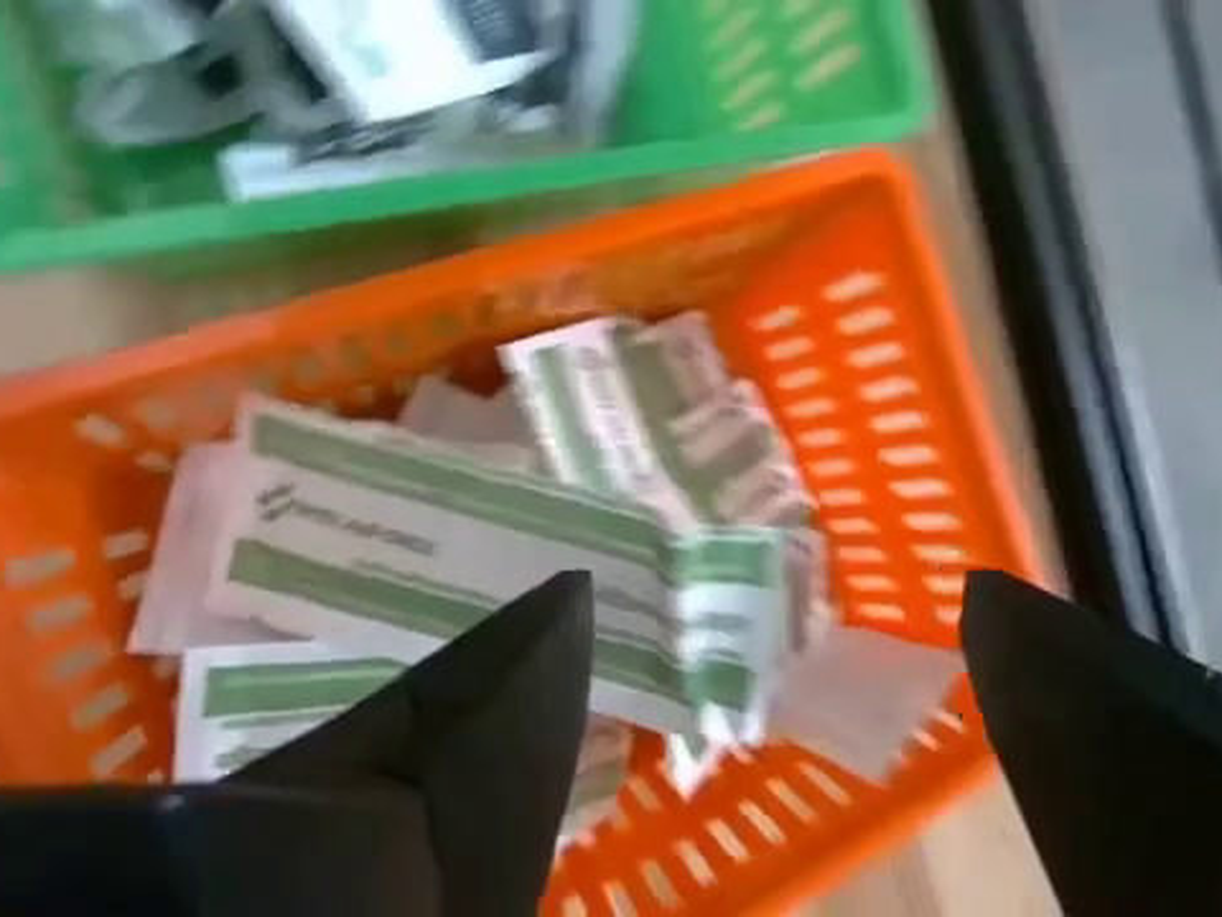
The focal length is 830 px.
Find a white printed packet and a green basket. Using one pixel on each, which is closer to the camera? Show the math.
White printed packet: at (388, 538), depth ≈ 13.5 cm
Green basket: at (767, 77), depth ≈ 17.2 cm
Compare the depths: 13.5 < 17.2
Closer to the camera: white printed packet
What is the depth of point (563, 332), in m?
0.157
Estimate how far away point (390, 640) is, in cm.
13.3
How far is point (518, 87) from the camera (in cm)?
16.5
